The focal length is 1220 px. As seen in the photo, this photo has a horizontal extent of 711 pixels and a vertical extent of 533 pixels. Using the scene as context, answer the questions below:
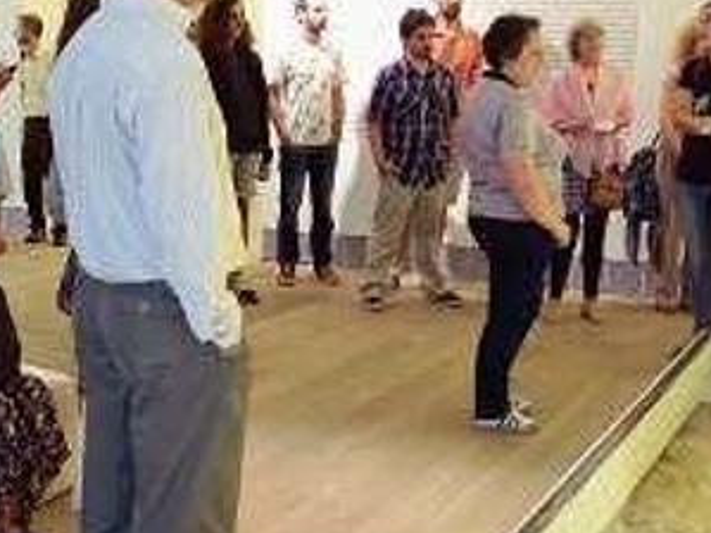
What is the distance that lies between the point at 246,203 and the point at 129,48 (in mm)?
5438

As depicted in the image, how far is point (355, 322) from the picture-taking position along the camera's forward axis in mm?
6932

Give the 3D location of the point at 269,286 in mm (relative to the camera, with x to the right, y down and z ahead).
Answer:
(-560, 136, 7882)

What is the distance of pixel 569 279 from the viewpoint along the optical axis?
26.1ft

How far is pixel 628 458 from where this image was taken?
2.61 metres

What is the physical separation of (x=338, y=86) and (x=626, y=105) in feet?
5.76

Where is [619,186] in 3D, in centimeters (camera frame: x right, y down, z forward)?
(150, -44, 731)

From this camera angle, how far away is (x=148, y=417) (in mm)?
2349

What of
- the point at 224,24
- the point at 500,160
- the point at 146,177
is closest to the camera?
the point at 146,177

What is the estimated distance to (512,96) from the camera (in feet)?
14.9

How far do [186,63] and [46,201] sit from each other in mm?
7966

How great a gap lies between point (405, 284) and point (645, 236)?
1.52 metres

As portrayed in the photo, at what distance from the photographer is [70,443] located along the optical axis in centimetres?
397

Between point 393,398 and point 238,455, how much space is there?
298cm

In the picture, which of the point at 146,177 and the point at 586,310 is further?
the point at 586,310

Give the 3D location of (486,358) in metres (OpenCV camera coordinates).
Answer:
(0.51, 0.37, 4.94)

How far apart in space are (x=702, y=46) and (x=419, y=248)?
2.21 m

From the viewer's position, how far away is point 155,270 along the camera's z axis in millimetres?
2306

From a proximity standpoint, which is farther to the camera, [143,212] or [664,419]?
[664,419]

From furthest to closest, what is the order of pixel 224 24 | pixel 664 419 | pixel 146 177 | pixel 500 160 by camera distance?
pixel 224 24
pixel 500 160
pixel 664 419
pixel 146 177

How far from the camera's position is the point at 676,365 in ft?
10.7

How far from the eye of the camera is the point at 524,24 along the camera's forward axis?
14.7 feet
